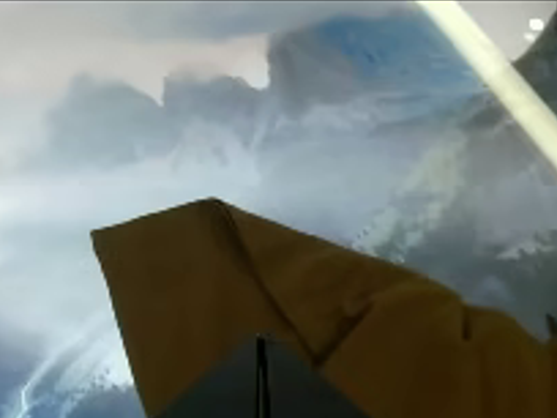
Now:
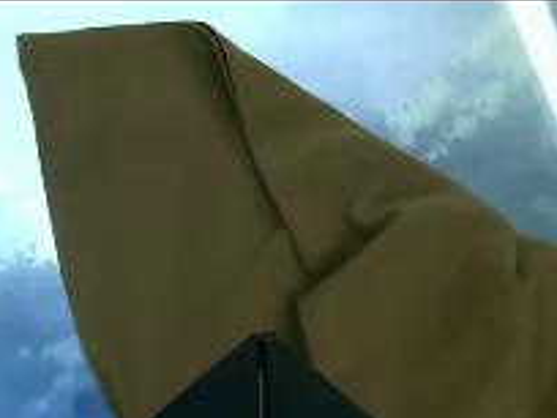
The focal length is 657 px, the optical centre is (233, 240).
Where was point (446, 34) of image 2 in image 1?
[389, 177]
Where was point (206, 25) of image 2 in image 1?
[217, 200]
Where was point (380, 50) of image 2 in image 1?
[342, 197]
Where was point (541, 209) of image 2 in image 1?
[486, 288]
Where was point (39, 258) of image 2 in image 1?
[116, 377]
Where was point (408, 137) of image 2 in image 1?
[372, 253]
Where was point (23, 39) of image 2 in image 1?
[94, 233]
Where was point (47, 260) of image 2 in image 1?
[122, 378]
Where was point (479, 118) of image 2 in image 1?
[424, 231]
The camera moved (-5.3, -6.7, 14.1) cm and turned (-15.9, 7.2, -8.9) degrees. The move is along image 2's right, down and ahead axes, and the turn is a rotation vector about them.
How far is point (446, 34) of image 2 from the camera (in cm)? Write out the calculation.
In image 1: (389, 177)
Lens distortion: small
Without the rotation = (389, 177) rotated by (15.9, -7.2, 8.9) degrees = (333, 8)
Shift in x = 333 - 446 = -113 px
Pixels from centre = 333 - 233 = 100 px
Depth = (focal length * move right - pixels from centre * move ahead) / shift = (657 * (-5.3) - 100 * 14.1) / (-113) = (-3482.1 - 1410) / (-113) = -4892.1 / (-113) = 43.3 cm
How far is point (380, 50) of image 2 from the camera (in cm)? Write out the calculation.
In image 1: (342, 197)
Lens distortion: small
Without the rotation = (342, 197) rotated by (15.9, -7.2, 8.9) degrees = (282, 20)
Shift in x = 282 - 380 = -98 px
Pixels from centre = 282 - 233 = 49 px
Depth = (focal length * move right - pixels from centre * move ahead) / shift = (657 * (-5.3) - 49 * 14.1) / (-98) = (-3482.1 - 690.9) / (-98) = -4173 / (-98) = 42.6 cm
